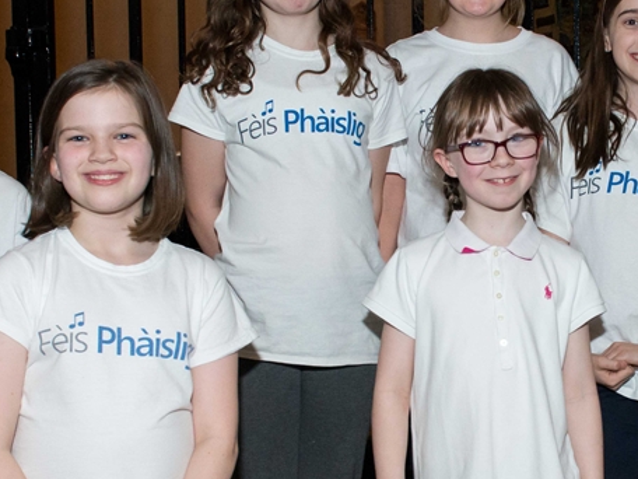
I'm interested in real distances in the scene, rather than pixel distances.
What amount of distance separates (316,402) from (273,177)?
484 mm

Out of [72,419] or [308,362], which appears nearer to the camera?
[72,419]

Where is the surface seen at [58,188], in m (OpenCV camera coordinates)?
(-0.45, -0.09, 2.10)

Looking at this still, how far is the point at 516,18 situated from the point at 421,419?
1.11 metres

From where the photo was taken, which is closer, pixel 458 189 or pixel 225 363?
pixel 225 363

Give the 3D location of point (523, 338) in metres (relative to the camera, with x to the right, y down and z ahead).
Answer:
(0.37, 0.18, 2.11)

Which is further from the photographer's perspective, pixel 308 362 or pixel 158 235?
pixel 308 362

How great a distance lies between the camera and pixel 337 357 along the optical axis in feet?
8.14

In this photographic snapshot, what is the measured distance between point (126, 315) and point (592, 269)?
1027 mm

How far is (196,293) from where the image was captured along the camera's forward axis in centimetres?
203

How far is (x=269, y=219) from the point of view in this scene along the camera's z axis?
2478 mm

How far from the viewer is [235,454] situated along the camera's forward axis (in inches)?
79.9

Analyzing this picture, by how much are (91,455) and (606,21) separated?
4.71 ft

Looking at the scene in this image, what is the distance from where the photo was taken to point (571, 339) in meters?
2.16

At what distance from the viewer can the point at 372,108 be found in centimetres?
256

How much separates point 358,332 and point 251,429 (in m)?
0.30

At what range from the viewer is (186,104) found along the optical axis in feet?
8.43

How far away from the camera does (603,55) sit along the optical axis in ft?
8.38

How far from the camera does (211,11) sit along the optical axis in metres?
2.62

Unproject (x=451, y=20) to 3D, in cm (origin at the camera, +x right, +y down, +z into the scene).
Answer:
(30, -50, 271)
